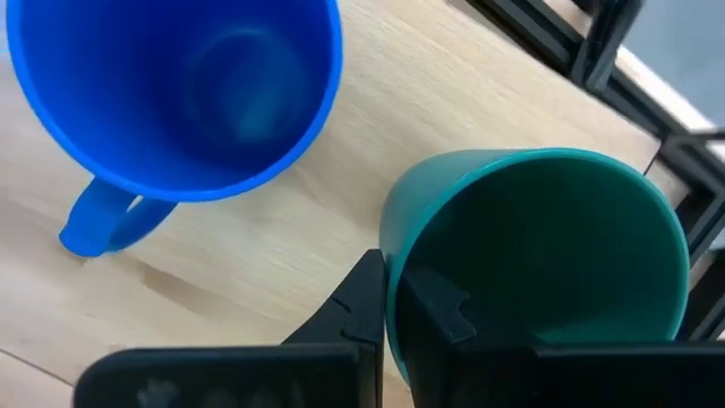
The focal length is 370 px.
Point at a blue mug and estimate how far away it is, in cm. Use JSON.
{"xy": [179, 88], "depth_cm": 17.9}
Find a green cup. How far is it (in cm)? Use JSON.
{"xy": [545, 227], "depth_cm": 13.9}
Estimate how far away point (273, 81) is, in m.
0.19
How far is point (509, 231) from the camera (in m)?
0.15
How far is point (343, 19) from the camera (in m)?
0.19
